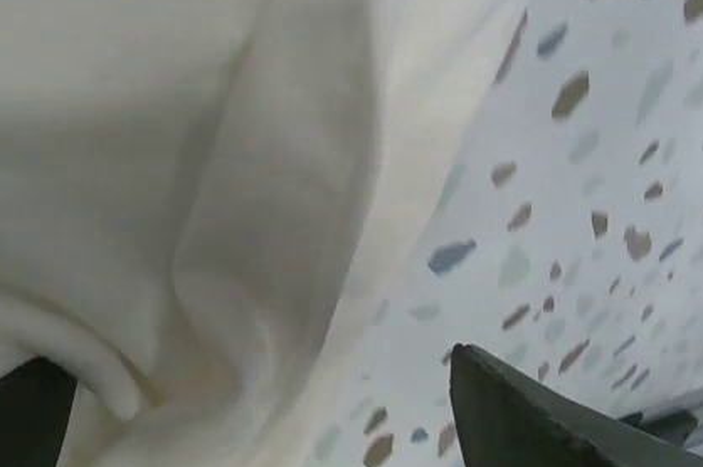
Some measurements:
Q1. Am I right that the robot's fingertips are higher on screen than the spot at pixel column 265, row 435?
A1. Yes.

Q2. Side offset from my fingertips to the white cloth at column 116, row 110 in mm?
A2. Left 26 mm.

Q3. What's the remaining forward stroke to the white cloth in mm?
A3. Approx. 24 mm.

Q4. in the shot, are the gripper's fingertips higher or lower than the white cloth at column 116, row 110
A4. Lower.

